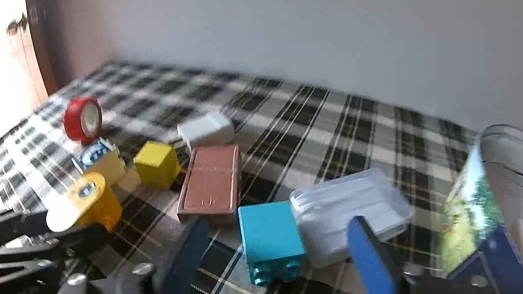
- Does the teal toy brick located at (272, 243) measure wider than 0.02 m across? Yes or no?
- Yes.
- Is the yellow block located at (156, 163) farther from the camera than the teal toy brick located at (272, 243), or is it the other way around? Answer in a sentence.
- Between the yellow block located at (156, 163) and the teal toy brick located at (272, 243), the one lying at greater depth is the yellow block.
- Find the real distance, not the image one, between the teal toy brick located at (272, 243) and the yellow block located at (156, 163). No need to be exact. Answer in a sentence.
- The 3D distance between the teal toy brick located at (272, 243) and the yellow block located at (156, 163) comes to 4 in.
